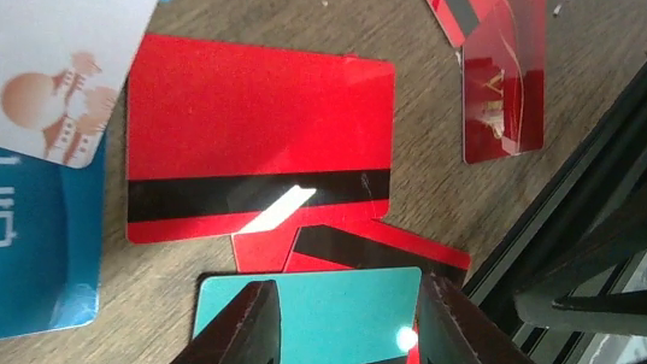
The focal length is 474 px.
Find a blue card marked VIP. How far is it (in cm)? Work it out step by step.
Location: (16, 250)
Edge pixels: (32, 158), (32, 333)
Apparent size = 333 - 158 = 175 px
Physical size ≈ 4.2 cm
Distance from the camera = focal length * physical size / apparent size = 474 * 4.2 / 175 = 11.4 cm
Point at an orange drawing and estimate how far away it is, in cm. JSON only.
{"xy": [32, 101], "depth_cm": 10.6}
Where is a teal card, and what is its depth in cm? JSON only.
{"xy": [318, 318], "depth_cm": 15.6}
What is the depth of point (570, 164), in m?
0.24
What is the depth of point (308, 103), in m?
0.15
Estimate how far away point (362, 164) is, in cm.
16.1
